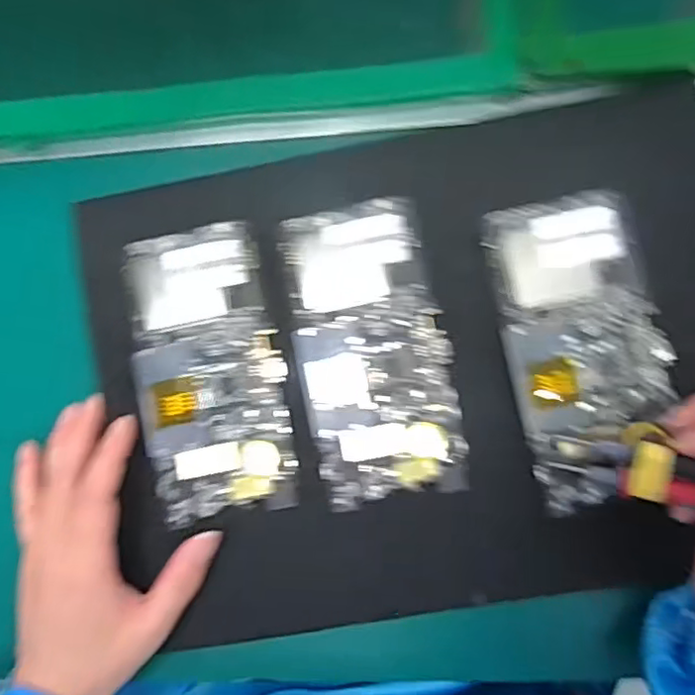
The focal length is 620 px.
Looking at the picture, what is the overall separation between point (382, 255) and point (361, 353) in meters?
0.053

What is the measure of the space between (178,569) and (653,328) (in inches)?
10.66

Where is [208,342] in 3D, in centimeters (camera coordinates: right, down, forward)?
(-7.5, -0.3, 33.7)

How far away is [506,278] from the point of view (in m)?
0.325

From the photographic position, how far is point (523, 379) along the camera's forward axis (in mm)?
317

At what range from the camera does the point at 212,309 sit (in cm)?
33.7

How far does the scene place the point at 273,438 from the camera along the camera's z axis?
328 mm

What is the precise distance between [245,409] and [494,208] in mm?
171

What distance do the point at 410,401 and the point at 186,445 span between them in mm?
120

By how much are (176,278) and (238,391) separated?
7.0 cm

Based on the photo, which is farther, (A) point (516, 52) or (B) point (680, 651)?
(A) point (516, 52)

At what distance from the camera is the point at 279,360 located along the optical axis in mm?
332

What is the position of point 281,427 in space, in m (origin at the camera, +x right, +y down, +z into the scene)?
(-0.035, 0.042, 0.329)

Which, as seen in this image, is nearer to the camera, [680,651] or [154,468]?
[680,651]

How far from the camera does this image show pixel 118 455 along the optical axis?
0.316 meters

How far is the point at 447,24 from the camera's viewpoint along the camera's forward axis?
0.334m

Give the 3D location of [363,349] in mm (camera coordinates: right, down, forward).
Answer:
(9, 1, 328)

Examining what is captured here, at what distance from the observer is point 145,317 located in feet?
1.114

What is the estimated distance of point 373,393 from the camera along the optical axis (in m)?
0.324
